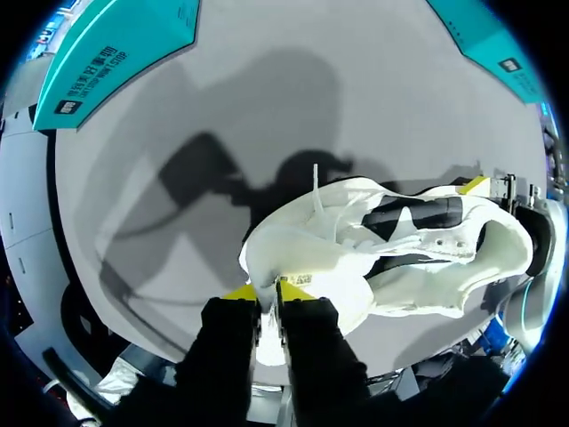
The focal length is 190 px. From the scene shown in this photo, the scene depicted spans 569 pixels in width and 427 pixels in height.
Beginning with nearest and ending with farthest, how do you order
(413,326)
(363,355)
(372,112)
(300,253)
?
(300,253) < (372,112) < (413,326) < (363,355)

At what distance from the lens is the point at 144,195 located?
0.683ft

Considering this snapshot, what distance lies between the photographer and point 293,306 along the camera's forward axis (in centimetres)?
8.4

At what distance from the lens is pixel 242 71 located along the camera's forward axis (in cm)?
15.9

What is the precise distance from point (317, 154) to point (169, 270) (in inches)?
9.73

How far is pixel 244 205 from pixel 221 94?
0.412 feet

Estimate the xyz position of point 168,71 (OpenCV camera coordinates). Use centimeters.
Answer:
(-14.6, -18.8, 16.5)

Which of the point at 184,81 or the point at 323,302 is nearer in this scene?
the point at 323,302

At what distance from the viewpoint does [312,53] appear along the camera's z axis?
14.5cm

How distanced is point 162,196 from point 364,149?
23.8 cm

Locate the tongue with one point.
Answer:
[268,271]

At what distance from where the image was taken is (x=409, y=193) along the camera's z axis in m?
0.167

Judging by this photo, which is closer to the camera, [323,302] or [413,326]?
[323,302]

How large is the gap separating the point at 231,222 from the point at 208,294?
0.115 meters

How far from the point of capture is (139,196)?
8.27 inches

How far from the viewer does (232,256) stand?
0.209m

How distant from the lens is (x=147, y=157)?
0.195m

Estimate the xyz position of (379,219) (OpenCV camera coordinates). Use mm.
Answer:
(98, 6, 164)
